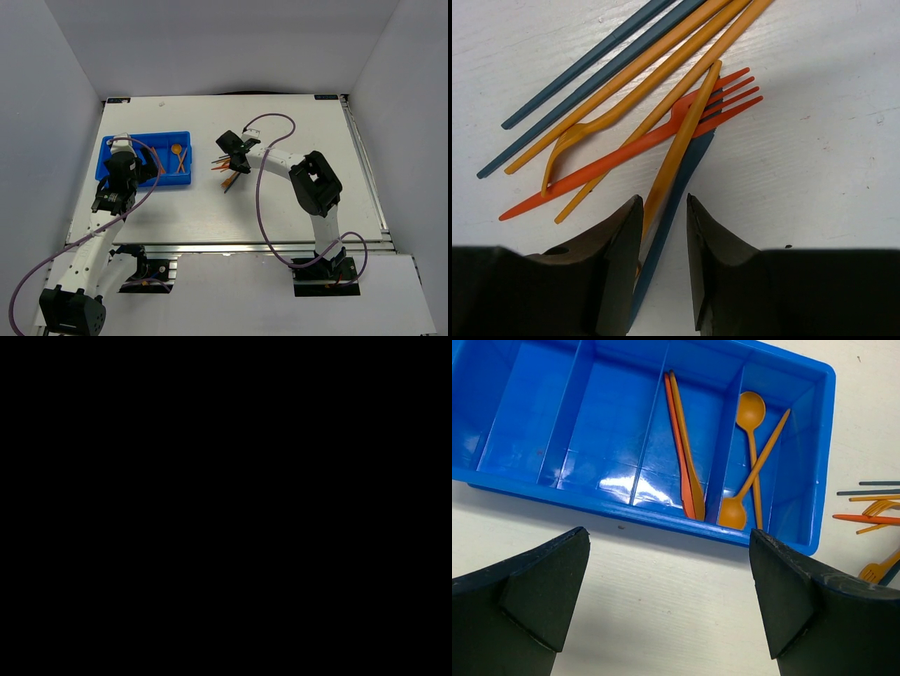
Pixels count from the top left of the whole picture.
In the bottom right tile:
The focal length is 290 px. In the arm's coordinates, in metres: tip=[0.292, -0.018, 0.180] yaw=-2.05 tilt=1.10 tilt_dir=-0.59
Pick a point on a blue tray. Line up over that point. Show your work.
Blue tray: at (823, 455)
Spot straight below the gripper: (641, 548)
Gap right in the picture ~ 0.167 m
Gap up in the picture ~ 0.086 m
Picture right, in the arm's axes = (cos(yaw), sin(yaw)) = (cos(-2.05), sin(-2.05)) = (-0.461, -0.887)
Picture up, in the arm's axes = (-sin(yaw), cos(yaw)) = (0.887, -0.461)
Move = gap right * picture right + gap up * picture up = 0.167 * (-0.461, -0.887) + 0.086 * (0.887, -0.461) = (-0.001, -0.188) m
New position = tip + move = (0.292, -0.018) + (-0.001, -0.188) = (0.291, -0.206) m
Length of the move = sqrt((-0.001)**2 + (-0.188)**2) = 0.188 m
Lined up before the move (within 0.02 m)? 0.188 >= 0.02, so no
